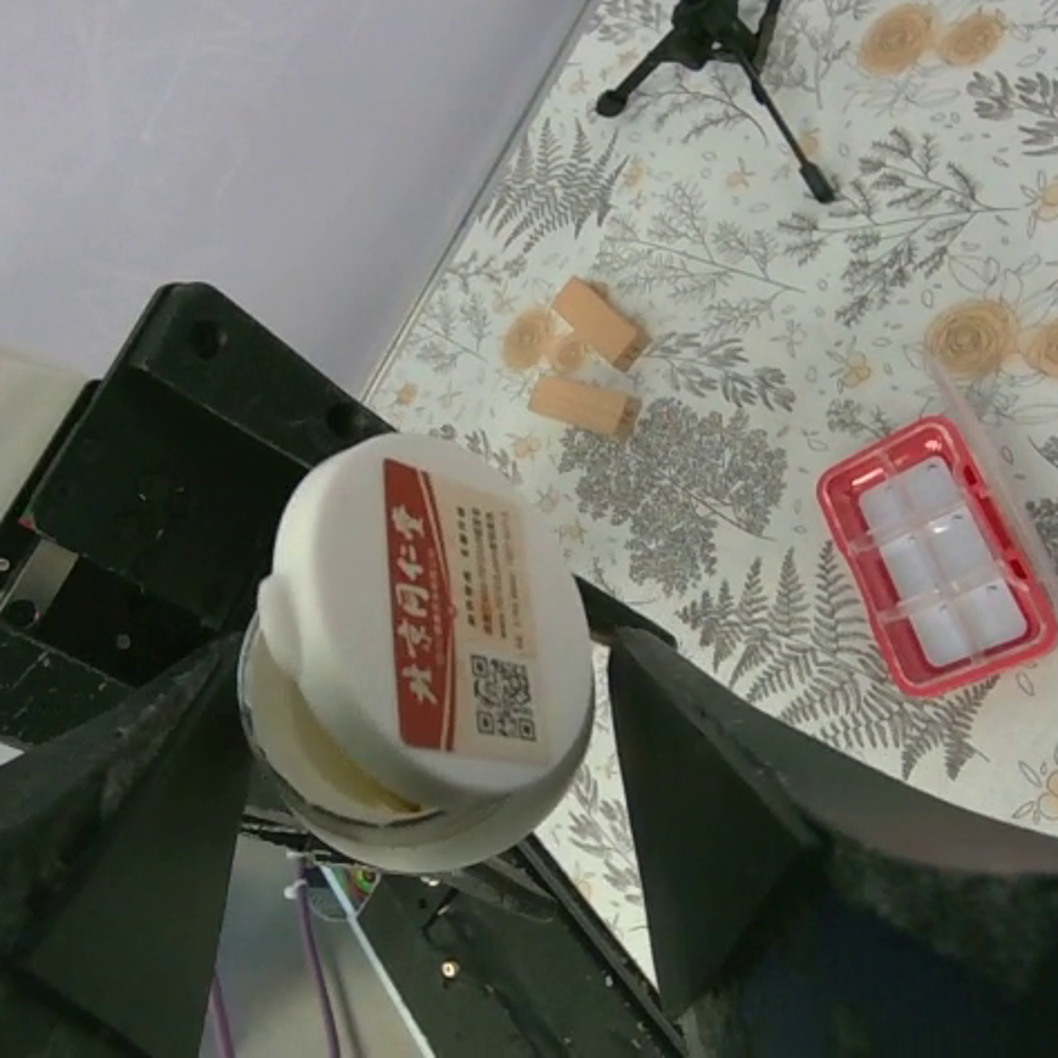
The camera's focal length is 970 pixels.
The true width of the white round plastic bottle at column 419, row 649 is 4.5 cm.
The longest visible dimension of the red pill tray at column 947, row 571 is 11.3 cm.
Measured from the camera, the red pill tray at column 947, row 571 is 41.8 cm away.
